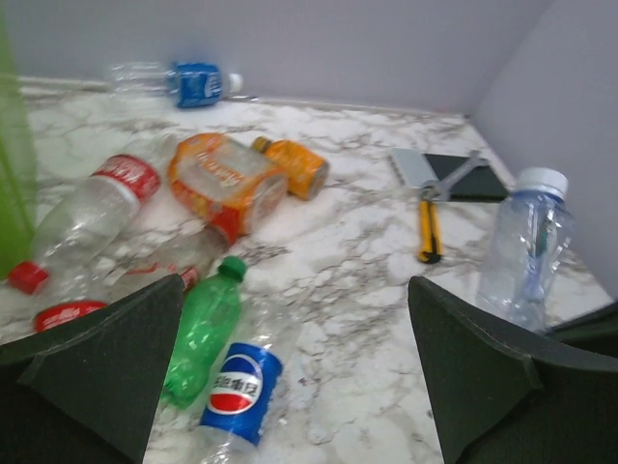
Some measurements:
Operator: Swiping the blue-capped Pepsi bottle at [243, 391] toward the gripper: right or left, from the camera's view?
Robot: Right
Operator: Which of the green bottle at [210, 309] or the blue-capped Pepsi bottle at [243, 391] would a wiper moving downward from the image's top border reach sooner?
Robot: The green bottle
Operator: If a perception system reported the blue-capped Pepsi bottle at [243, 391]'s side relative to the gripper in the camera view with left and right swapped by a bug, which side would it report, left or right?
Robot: Right
